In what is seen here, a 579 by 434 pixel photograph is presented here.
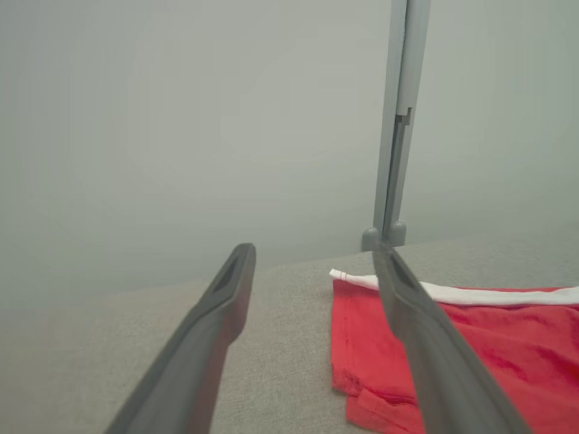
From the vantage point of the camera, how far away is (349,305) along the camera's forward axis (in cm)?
27.9

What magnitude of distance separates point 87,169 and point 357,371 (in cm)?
52.0

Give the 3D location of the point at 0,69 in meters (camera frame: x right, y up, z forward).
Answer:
(-0.399, 0.204, 0.431)

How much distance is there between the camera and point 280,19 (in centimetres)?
47.7

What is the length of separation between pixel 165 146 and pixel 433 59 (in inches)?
20.17

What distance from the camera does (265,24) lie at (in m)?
0.48

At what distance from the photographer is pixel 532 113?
2.035 ft

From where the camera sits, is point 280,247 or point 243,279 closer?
point 243,279

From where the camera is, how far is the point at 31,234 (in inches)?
21.01

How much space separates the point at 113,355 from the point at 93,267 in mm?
392

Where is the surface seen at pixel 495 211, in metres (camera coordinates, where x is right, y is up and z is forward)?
(0.543, 0.014, 0.731)

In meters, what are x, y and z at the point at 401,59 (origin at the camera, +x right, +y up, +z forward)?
(0.208, 0.293, 0.544)

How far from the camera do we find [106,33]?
0.44 m

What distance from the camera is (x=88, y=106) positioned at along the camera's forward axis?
47.5 centimetres

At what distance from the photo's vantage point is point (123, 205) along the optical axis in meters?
0.55

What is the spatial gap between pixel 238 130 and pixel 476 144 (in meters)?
0.52

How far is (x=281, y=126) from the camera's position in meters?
0.55

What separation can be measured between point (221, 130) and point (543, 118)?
2.344ft

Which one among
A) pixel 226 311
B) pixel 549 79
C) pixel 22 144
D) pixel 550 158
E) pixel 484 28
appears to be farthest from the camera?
pixel 550 158

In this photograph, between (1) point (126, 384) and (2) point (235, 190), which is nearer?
(1) point (126, 384)

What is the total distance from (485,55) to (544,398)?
24.74 inches

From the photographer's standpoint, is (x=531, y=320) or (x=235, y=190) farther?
(x=235, y=190)

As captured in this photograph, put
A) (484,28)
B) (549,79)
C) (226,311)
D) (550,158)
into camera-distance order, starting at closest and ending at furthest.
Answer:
(226,311)
(484,28)
(549,79)
(550,158)
